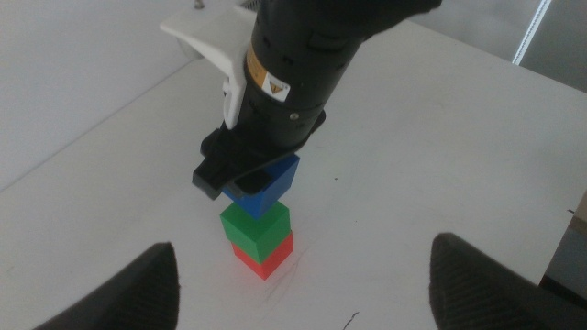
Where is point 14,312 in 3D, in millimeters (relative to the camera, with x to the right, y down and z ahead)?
(-337, 172, 491)

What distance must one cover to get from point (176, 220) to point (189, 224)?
0.02 metres

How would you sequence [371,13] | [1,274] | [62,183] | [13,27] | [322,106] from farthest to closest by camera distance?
[62,183], [1,274], [13,27], [322,106], [371,13]

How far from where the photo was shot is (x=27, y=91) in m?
0.52

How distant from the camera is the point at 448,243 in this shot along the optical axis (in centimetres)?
10.9

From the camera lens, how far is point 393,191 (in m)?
0.55

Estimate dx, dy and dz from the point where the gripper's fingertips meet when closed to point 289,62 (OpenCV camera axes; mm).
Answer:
(-8, -84, 102)

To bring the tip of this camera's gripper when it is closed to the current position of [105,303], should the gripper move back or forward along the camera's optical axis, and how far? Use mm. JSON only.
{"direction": "back", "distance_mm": 37}

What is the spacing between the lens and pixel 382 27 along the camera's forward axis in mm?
177

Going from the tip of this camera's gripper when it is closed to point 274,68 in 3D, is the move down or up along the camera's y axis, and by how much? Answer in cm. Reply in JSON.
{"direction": "up", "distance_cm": 8.3}

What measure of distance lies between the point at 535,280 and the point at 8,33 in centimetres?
65.9

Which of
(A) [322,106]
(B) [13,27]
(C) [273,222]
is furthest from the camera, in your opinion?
(B) [13,27]

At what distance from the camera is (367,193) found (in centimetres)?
55.2

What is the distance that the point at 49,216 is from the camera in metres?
0.57

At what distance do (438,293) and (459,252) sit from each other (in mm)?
17

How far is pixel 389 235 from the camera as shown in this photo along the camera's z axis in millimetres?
513

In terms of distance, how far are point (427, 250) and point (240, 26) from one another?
13.93 inches

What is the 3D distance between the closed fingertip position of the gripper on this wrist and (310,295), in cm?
37.6

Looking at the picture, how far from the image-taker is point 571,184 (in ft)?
1.76

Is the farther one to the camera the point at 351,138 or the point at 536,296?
the point at 351,138

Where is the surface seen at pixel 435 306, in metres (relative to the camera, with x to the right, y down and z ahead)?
(0.038, 0.039, 0.117)

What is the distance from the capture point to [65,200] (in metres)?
0.59

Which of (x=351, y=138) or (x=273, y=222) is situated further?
(x=351, y=138)

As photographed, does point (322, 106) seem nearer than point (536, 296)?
No

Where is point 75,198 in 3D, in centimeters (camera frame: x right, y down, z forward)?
(-31.3, 4.4, 58.7)

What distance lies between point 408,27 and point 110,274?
0.63m

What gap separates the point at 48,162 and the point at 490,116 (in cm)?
66.6
